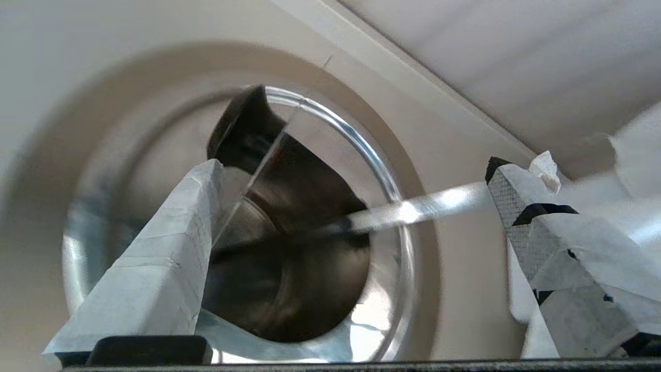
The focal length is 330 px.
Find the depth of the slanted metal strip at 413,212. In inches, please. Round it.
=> 12 inches.
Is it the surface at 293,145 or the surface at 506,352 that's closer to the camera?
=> The surface at 293,145.
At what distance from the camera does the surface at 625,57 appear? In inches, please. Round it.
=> 13 inches.
